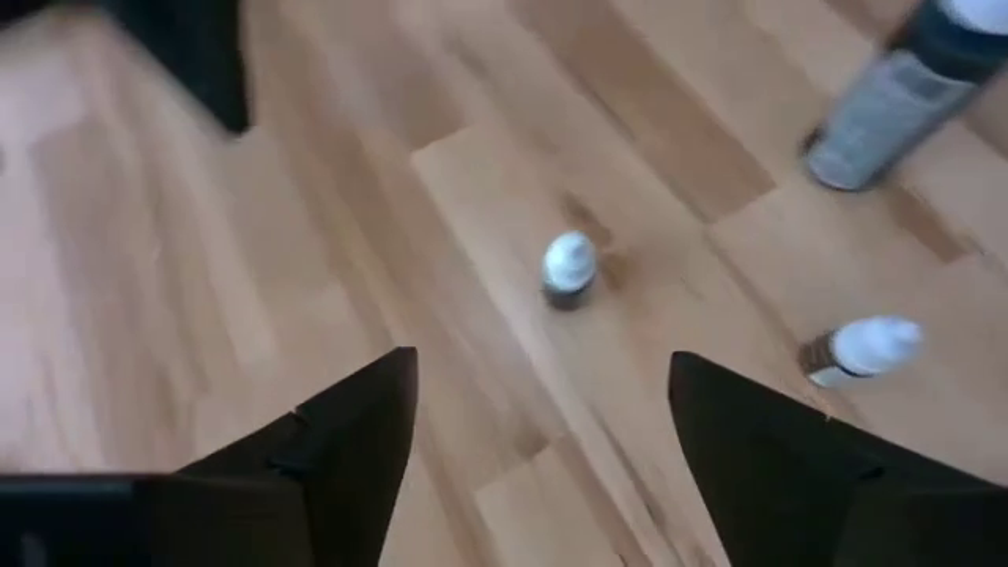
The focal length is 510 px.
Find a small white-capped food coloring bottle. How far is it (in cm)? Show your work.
Pixel: (569, 270)
Edges: (542, 270), (596, 270)
Span in pixels = 596 − 542 = 54 px
Real span ≈ 1.9 cm
Distance = focal length × real span / span in pixels = 510 × 1.9 / 54 = 17.9 cm
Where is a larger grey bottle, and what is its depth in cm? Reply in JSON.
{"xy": [874, 109], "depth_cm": 18.1}
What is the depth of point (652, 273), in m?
0.21
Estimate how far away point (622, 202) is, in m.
0.22
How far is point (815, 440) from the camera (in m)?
0.07
